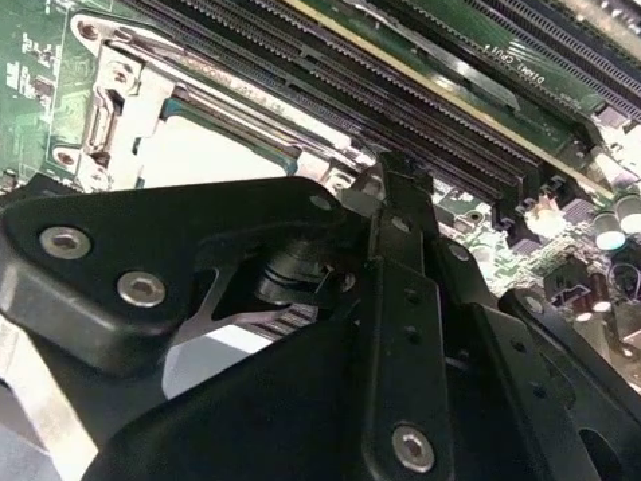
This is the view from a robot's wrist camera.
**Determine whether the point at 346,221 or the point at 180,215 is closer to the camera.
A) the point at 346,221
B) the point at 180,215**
B)

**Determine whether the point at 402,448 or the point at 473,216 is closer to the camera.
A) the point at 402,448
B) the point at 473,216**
A)

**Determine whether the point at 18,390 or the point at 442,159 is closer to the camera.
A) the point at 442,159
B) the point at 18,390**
B)

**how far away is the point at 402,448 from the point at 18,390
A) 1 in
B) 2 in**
B)

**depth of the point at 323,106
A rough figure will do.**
6 in

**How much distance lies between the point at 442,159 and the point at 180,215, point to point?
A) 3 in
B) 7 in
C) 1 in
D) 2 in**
A)

